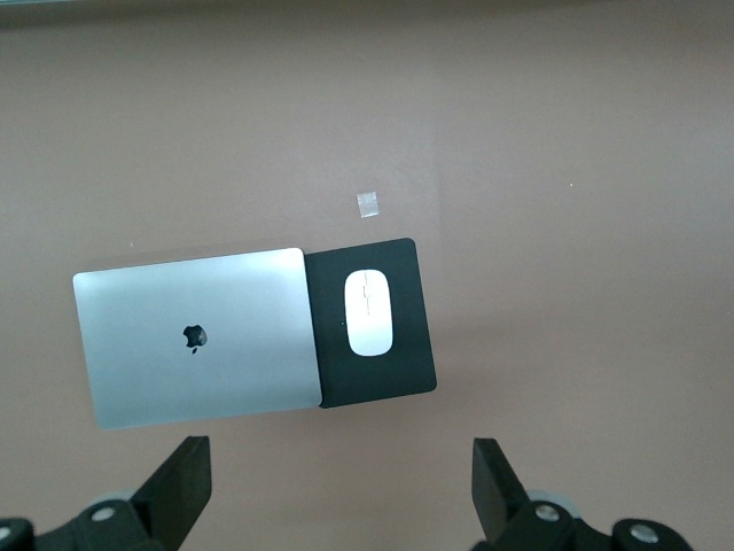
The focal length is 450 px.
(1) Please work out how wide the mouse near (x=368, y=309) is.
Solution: 6.0 centimeters
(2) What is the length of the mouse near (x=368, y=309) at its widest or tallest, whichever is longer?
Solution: 11.4 centimeters
